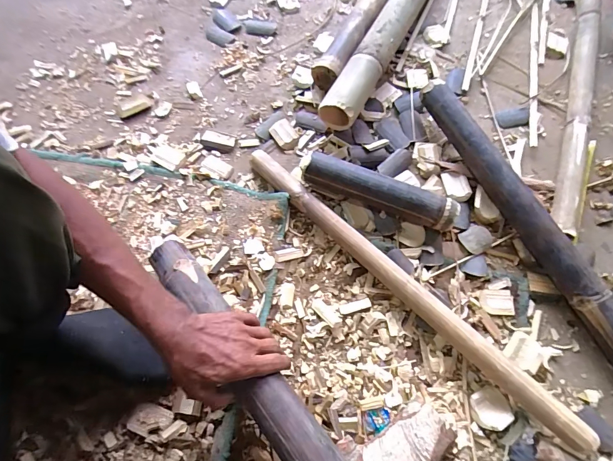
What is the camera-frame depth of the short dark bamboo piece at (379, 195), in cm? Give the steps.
Opposite edges: (307, 165), (454, 219)
Actual size parallel to the image plane ≈ 27.1 cm
Apparent size = √((454 − 307)² + (219 − 165)²) = 157 px
Focal length ≈ 350 px
Distance = focal length × actual size ÷ apparent size = 350 × 27.1 ÷ 157 = 60.4 cm
